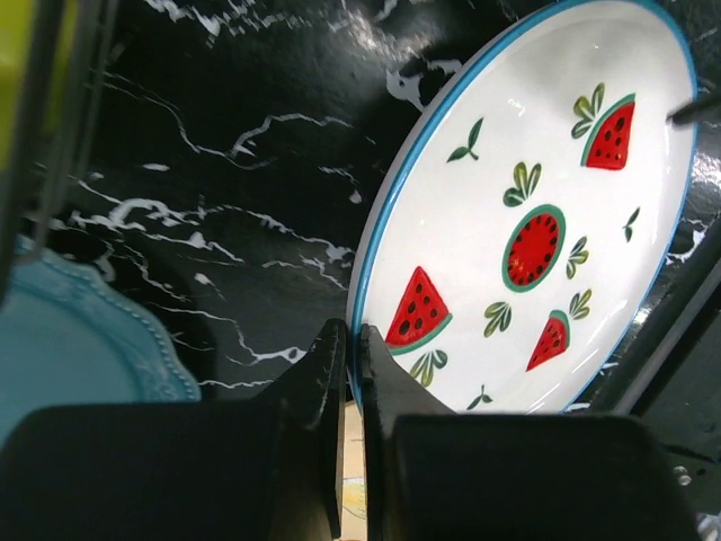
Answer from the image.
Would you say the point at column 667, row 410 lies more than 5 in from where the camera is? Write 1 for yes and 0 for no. 1
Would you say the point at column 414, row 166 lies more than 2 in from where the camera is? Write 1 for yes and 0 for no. 1
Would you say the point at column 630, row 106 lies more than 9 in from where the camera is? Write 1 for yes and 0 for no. 0
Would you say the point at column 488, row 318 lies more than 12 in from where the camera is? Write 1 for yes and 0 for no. 0
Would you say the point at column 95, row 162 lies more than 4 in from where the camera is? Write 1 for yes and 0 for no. 1
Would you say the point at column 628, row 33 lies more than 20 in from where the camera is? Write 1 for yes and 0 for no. 0
